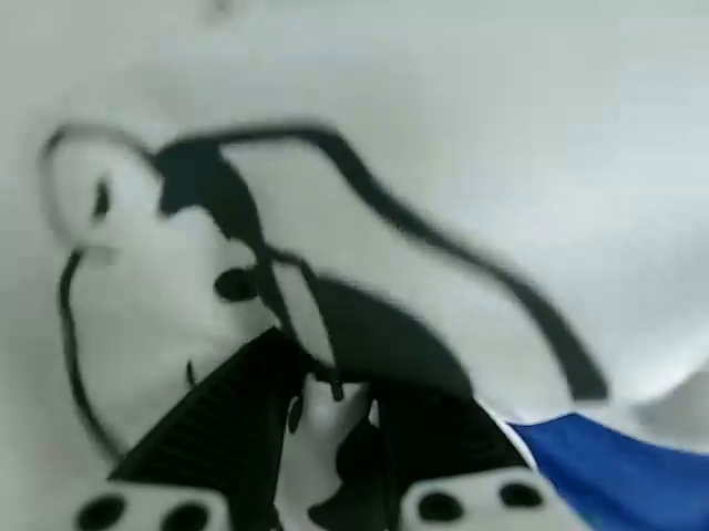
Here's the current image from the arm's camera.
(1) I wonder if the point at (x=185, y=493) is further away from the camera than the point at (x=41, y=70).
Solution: No.
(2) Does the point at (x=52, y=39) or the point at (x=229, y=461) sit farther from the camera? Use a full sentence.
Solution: Measured from the camera, the farther of the point at (x=52, y=39) and the point at (x=229, y=461) is the point at (x=52, y=39).
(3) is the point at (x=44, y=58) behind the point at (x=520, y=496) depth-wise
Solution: Yes.
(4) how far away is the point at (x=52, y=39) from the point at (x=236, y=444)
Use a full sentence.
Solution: The estimated distance from the point at (x=52, y=39) to the point at (x=236, y=444) is 12.4 cm.
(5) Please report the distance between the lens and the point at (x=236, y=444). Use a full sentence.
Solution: The photo places the point at (x=236, y=444) at a depth of 9.9 cm.
